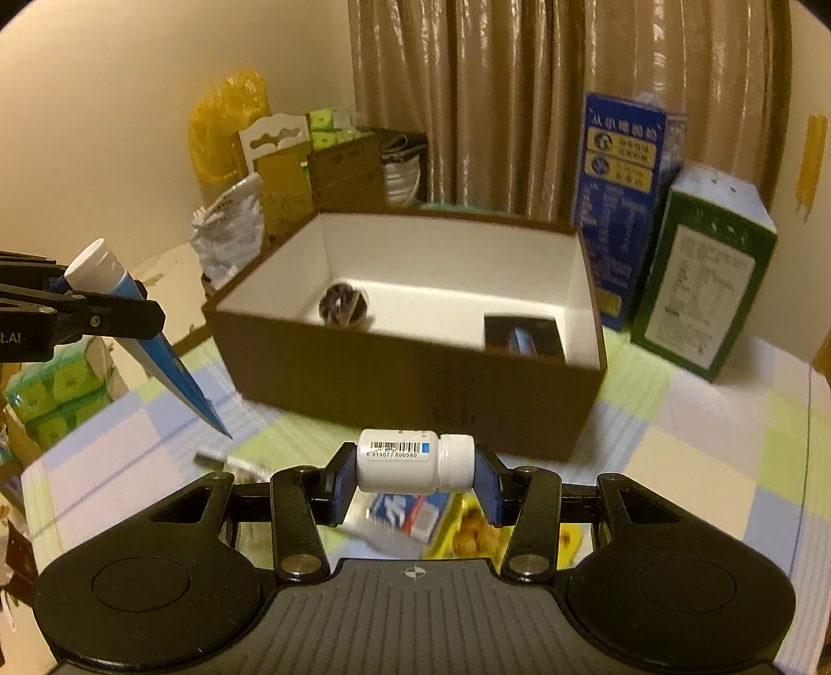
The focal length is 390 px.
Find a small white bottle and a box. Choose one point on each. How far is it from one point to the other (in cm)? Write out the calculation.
Small white bottle: at (396, 462), depth ≈ 12.9 cm
Box: at (431, 272), depth ≈ 49.3 cm
Offset across the image ≈ 14.8 cm
Depth offset = 49.3 − 12.9 = 36.4 cm
Distance = √(offset across the image² + depth offset²) = √(14.8² + 36.4²) = 39.3 cm
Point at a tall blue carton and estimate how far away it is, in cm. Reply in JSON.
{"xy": [633, 144], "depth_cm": 29.6}
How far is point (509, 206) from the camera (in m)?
1.41
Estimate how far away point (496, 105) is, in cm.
122.6
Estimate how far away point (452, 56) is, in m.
1.16
